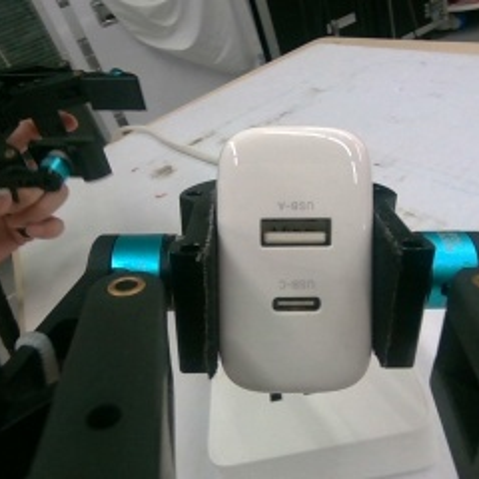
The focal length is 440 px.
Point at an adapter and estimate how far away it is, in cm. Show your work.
Position in the image: (294, 182)
Edges: (294, 126), (294, 392)
Apparent size = 392 − 126 = 266 px
Physical size ≈ 5.9 cm
Depth = focal length × physical size / apparent size = 440 × 5.9 / 266 = 9.8 cm
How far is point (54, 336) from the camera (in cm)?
7.6
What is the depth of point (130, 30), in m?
1.80
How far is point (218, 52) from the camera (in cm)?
192.1
